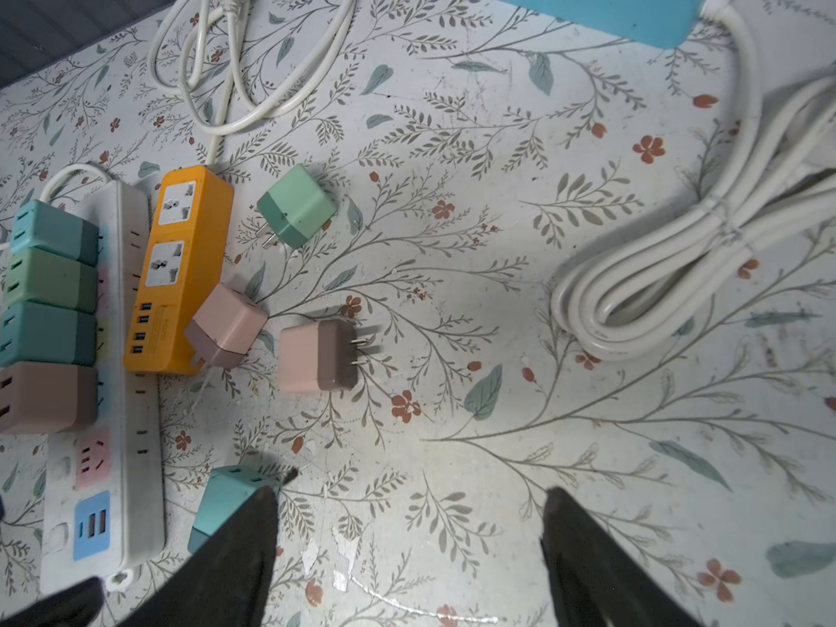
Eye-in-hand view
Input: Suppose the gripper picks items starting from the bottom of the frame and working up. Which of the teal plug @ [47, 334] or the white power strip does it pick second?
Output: the teal plug
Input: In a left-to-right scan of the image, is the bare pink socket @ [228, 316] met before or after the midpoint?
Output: before
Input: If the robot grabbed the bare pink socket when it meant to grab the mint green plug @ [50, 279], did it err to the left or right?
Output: right
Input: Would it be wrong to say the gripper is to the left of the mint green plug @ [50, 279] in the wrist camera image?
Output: yes
